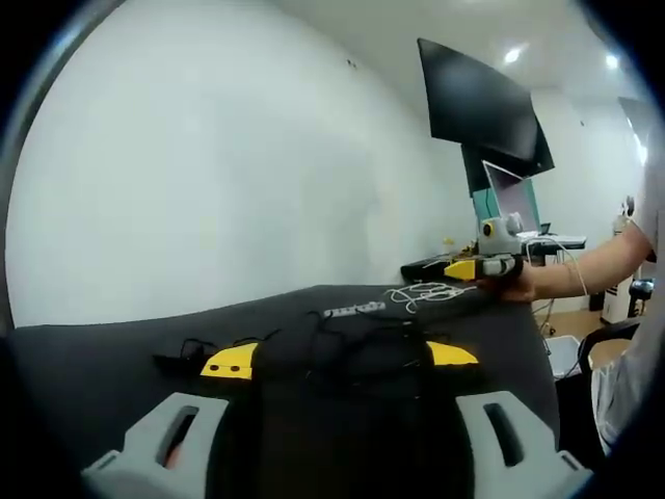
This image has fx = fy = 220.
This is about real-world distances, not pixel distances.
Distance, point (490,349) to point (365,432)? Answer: approximately 16.5 cm
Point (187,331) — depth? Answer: approximately 34.1 cm
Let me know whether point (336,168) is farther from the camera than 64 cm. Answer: yes
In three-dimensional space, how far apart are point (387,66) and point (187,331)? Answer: approximately 221.4 cm
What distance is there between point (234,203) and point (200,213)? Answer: approximately 12.0 cm
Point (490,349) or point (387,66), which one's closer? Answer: point (490,349)
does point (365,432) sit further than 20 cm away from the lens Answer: no
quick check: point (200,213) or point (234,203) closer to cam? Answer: point (200,213)
